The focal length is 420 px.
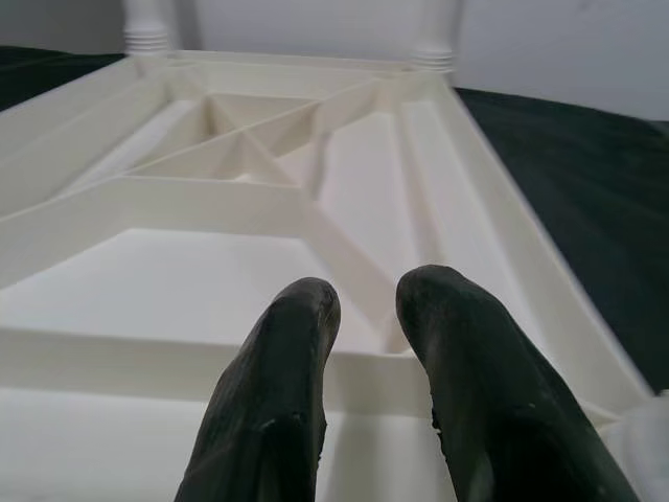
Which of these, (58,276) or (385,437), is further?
(58,276)

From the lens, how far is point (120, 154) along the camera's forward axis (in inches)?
11.00

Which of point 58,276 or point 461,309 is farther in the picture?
point 58,276

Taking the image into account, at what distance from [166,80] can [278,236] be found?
28.7 centimetres

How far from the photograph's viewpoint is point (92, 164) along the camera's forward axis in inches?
10.42

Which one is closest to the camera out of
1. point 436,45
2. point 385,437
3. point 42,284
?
point 385,437

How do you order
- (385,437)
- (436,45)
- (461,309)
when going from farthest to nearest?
1. (436,45)
2. (385,437)
3. (461,309)

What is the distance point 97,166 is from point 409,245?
0.20 metres

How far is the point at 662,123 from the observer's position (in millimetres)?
447

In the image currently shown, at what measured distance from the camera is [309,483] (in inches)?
2.51

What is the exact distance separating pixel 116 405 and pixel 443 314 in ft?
0.36

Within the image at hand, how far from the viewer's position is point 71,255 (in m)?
0.20

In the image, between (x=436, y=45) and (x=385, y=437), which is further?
(x=436, y=45)

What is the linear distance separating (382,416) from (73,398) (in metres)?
0.10

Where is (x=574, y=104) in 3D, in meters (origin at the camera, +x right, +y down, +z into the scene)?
(0.262, -0.153, 0.456)

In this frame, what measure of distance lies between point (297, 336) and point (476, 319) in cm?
3.0

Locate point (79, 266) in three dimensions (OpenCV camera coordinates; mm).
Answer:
(-111, 9, 186)

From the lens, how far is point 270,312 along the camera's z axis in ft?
0.28

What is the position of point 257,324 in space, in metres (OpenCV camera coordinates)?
(-0.015, 0.016, 0.085)

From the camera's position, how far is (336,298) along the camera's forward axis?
10.8cm

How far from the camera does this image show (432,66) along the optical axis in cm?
46.1

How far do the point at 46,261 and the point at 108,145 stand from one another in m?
0.13

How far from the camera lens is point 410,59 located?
458 mm
